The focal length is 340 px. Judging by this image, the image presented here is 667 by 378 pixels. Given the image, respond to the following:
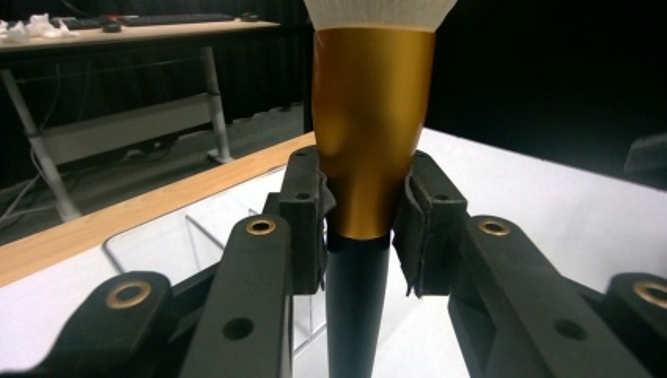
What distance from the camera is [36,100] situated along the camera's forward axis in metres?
1.302

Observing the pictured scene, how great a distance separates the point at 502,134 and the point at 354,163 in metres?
0.576

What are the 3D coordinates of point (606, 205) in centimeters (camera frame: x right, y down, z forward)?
(31.4, 2.0, 38.6)

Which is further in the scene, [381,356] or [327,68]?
[381,356]

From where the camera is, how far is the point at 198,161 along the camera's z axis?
192.7 cm

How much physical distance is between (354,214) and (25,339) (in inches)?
10.59

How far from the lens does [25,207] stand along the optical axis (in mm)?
1516

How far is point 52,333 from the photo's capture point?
23.5cm

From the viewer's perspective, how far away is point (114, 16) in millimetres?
1285

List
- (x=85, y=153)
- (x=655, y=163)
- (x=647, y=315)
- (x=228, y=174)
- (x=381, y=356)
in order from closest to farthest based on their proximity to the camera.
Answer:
(x=647, y=315) → (x=381, y=356) → (x=655, y=163) → (x=228, y=174) → (x=85, y=153)

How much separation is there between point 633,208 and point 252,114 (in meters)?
2.314

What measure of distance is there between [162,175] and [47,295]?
5.424ft

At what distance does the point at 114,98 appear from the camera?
151.2cm

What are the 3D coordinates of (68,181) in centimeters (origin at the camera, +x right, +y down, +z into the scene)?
(-132.4, -3.2, 169.6)

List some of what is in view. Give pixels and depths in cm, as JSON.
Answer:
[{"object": "gold collar", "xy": [370, 118], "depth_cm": 8.7}]

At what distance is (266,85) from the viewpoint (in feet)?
7.923

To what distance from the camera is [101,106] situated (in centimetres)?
147.7

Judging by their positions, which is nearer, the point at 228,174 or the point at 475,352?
the point at 475,352
